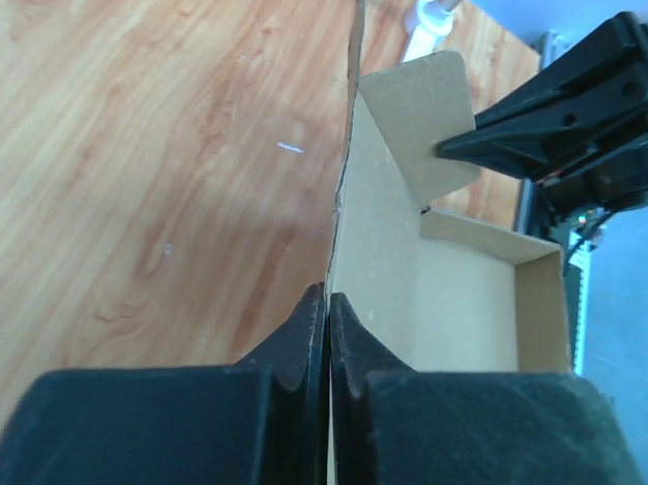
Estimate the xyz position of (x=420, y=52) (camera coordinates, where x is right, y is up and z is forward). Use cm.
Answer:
(11.9, 23.4, 49.2)

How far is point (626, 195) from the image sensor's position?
0.430m

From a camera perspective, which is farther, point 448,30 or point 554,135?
point 448,30

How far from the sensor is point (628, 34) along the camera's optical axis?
0.229 meters

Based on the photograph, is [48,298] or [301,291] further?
[301,291]

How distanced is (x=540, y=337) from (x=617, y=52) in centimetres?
29.3

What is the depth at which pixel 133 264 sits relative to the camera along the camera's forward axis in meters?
0.323

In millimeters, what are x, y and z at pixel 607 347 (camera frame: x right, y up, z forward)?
(378, -141, 527)

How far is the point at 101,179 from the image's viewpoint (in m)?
0.329

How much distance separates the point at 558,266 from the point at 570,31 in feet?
1.507

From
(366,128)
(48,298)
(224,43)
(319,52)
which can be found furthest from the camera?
(319,52)

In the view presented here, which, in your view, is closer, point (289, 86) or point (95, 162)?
point (95, 162)

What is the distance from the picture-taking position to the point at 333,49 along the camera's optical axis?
18.20 inches

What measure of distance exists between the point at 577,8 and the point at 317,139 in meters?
0.520

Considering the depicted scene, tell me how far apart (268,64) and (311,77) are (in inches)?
1.87

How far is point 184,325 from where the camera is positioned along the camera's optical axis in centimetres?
32.8

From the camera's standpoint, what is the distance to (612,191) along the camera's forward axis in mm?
438

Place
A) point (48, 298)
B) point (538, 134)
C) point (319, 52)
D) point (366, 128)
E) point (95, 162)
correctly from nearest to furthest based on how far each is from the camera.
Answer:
1. point (366, 128)
2. point (538, 134)
3. point (48, 298)
4. point (95, 162)
5. point (319, 52)

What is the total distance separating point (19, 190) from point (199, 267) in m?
0.143

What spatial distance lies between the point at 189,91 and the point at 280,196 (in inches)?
5.07

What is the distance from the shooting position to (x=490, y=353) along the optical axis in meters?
0.419

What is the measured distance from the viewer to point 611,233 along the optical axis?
0.590 metres

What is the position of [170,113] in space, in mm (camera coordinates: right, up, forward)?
(-139, 117, 366)
